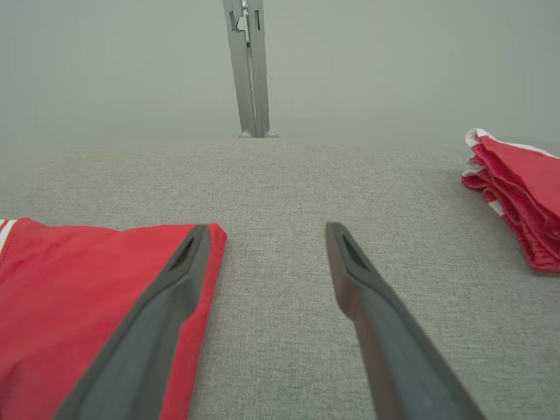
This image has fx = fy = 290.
> Can you tell if the garment located at (47,304) is closer to the camera than pixel (420,171)?
Yes.
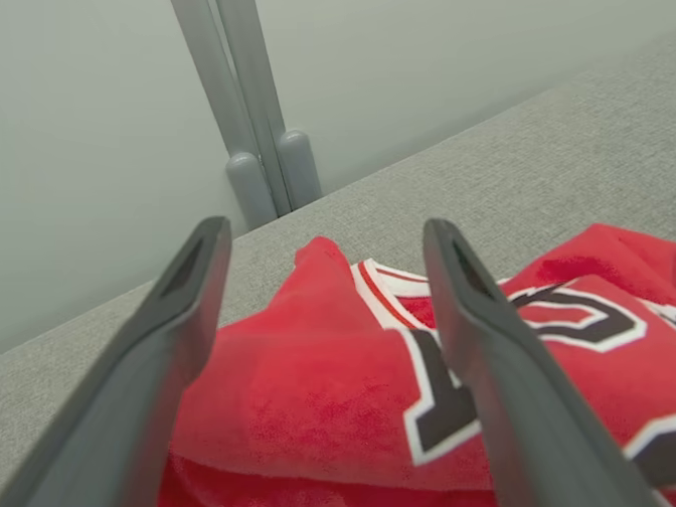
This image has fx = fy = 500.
> Can you tell if pixel (512,457) is closer to the camera than pixel (551,239)?
Yes.
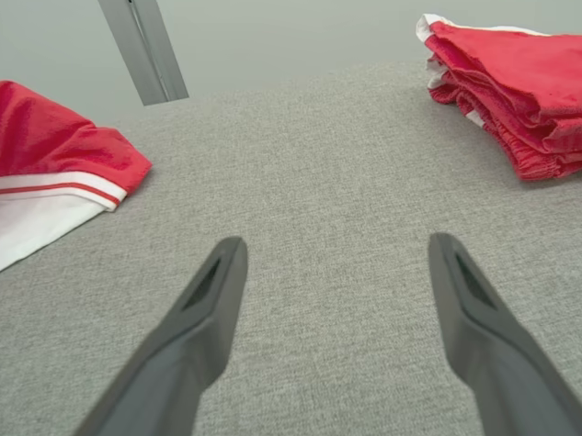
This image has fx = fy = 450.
> Can you tell if pixel (313,26) is closer to the camera than pixel (105,371)?
No.
